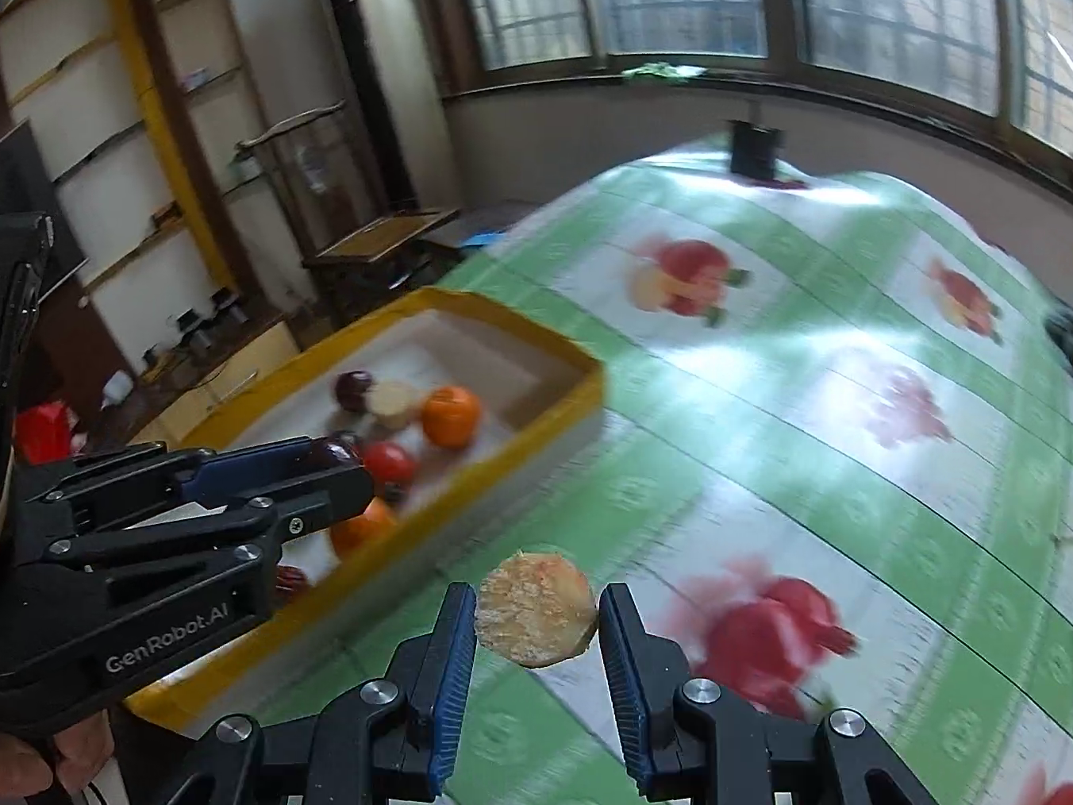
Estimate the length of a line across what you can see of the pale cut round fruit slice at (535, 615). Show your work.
True span ≈ 2.9 cm
Edges: (534, 668), (538, 553)
Apparent span = √((538 - 534)² + (668 - 553)²) = 115 px
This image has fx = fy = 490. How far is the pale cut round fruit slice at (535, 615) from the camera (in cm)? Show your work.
Depth = focal length · true span / apparent span = 490 · 2.9 / 115 = 12.4 cm
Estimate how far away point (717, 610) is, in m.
0.193
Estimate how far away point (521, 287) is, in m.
0.366
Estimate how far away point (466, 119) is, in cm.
160.6
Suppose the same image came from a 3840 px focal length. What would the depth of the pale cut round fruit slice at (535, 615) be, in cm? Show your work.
Depth = focal length · true span / apparent span = 3840 · 2.9 / 115 = 96.8 cm
